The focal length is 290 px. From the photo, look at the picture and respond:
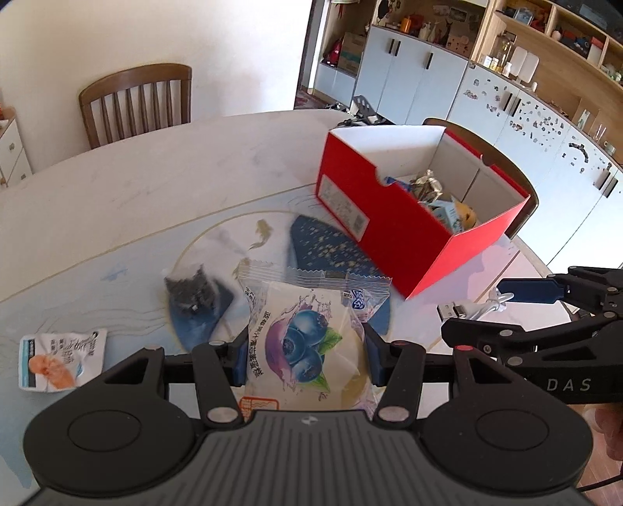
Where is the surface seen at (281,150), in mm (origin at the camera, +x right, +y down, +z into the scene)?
(-50, -197, 497)

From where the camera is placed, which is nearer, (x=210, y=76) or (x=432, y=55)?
(x=210, y=76)

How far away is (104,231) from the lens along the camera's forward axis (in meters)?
0.32

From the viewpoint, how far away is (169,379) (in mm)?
86

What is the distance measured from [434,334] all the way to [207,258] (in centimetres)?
27.1

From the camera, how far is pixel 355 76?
7.505 ft

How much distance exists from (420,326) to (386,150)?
0.876ft

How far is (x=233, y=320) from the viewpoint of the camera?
27.6cm

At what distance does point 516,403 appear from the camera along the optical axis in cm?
5.4

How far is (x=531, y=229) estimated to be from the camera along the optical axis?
62.20 inches

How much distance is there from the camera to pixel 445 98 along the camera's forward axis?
5.638ft

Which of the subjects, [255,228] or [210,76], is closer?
[255,228]

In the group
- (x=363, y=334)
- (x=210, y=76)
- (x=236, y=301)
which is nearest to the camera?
(x=363, y=334)

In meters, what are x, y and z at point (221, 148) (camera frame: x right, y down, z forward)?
(-0.155, -0.199, 0.475)

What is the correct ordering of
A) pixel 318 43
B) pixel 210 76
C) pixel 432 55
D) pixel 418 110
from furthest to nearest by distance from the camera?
pixel 318 43 > pixel 418 110 > pixel 432 55 > pixel 210 76

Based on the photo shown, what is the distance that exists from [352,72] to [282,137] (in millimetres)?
2357

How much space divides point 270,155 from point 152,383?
0.47m

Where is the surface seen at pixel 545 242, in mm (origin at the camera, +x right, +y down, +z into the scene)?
(1612, -124, 1515)

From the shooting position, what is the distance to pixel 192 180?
15.94 inches

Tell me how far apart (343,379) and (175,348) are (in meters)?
0.20

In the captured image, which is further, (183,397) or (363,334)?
(183,397)

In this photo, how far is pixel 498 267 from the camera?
40.0 centimetres

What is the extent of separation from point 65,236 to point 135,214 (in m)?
0.11
